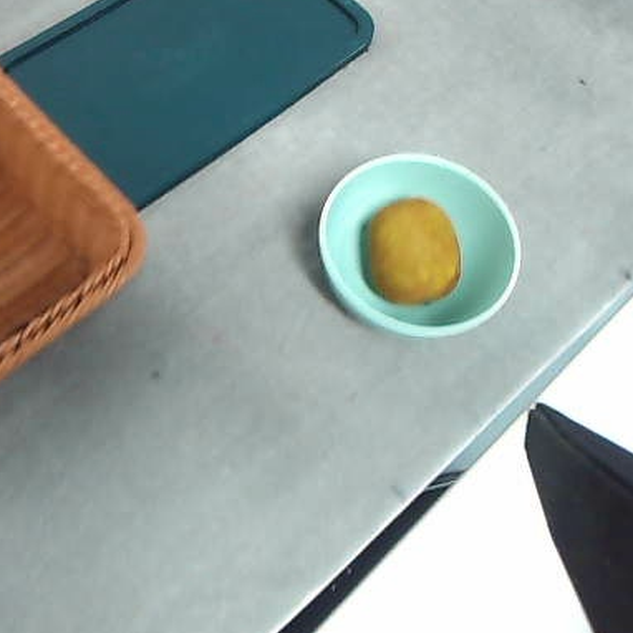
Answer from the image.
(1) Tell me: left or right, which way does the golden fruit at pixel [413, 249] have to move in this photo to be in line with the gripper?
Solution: Left
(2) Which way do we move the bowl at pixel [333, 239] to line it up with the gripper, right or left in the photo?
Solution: Left
